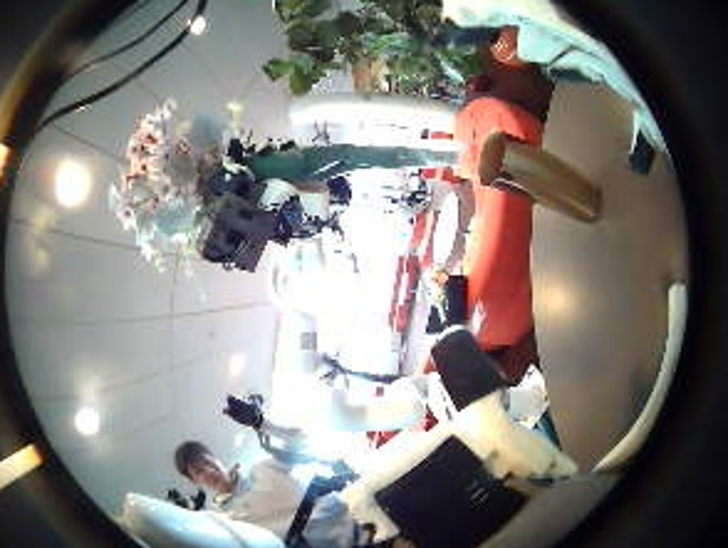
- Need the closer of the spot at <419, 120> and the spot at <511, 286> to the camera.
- the spot at <511, 286>
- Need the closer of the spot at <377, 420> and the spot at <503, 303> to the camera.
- the spot at <377, 420>
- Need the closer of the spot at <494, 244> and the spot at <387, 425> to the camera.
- the spot at <387, 425>
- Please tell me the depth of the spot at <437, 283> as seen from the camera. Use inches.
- roughly 46.4 inches
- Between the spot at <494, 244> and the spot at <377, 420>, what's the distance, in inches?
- roughly 36.5 inches
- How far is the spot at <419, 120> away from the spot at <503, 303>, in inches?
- roughly 106.1 inches
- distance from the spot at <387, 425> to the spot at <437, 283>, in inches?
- roughly 37.4 inches
